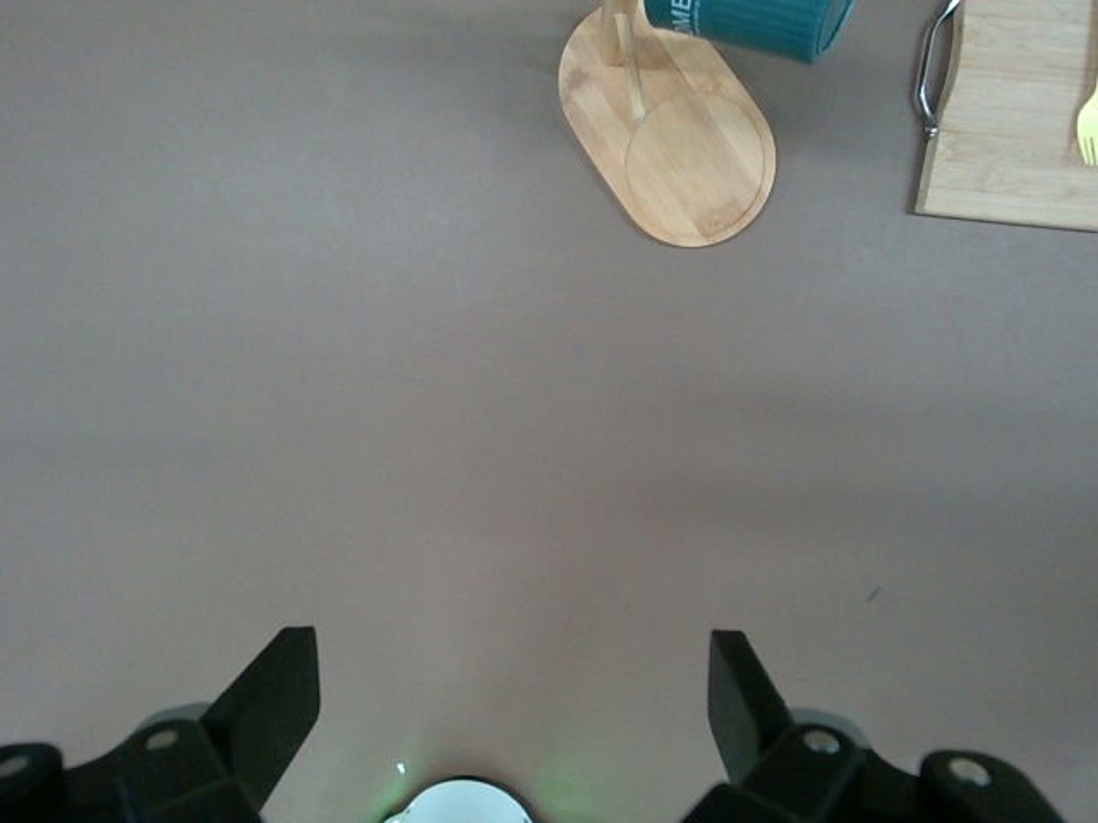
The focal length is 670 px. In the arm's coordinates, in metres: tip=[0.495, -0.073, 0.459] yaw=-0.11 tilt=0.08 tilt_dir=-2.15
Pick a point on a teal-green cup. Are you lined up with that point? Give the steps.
Teal-green cup: pixel (795, 30)
Spot straight below the gripper: (561, 407)
Offset right in the image ≈ 0.129 m
Offset up in the image ≈ 0.228 m
Image right, in the arm's axes = (cos(yaw), sin(yaw)) = (cos(-0.11), sin(-0.11)) = (0.994, -0.110)
Image up, in the arm's axes = (-sin(yaw), cos(yaw)) = (0.110, 0.994)
Move = offset right × image right + offset up × image up = 0.129 × (0.994, -0.110) + 0.228 × (0.110, 0.994) = (0.153, 0.212) m
New position = tip + move = (0.495, -0.073) + (0.153, 0.212) = (0.648, 0.139) m
Length of the move = √(0.153² + 0.212²) = 0.261 m
Lined up (within 0.02 m)? 0.261 ≥ 0.02, so no
